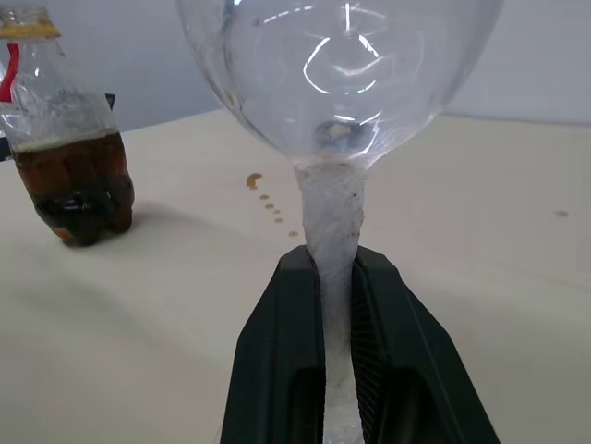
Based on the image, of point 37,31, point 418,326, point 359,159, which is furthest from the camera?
point 37,31

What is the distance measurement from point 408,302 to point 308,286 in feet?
0.063

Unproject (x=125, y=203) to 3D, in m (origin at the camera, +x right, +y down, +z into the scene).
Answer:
(-0.123, -0.014, 0.268)

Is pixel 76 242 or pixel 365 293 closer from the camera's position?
pixel 365 293

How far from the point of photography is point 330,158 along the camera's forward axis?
0.281 feet

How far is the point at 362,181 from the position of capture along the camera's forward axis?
83 mm

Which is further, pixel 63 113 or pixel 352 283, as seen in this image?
pixel 63 113

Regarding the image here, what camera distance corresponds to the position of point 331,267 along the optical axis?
82mm

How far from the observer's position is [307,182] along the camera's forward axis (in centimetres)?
8.3

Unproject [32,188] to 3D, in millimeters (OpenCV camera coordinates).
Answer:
(-167, -22, 232)

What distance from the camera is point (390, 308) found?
68 millimetres

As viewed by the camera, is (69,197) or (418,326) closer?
(418,326)

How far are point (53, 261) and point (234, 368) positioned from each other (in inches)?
9.36

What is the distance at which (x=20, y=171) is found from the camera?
0.749 feet

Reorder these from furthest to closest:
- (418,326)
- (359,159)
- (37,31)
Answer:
1. (37,31)
2. (359,159)
3. (418,326)

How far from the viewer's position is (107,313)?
190 millimetres

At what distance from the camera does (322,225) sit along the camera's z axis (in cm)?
8.2

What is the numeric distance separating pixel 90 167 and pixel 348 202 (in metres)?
0.221

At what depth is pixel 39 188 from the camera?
0.232 metres

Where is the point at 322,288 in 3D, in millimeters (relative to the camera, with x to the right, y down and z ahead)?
(7, 15, 82)

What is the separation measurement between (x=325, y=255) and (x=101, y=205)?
0.735 ft

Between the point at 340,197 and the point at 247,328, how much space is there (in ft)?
0.113

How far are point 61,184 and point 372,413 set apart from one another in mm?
244
